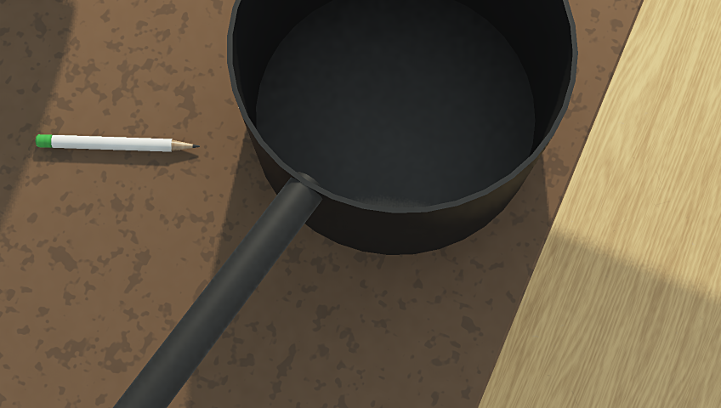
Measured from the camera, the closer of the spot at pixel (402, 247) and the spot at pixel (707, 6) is the spot at pixel (402, 247).
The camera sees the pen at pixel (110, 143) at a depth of 683 millimetres.
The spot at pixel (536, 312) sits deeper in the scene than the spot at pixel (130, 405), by 901 millimetres.
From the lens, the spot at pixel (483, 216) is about 631 millimetres away.
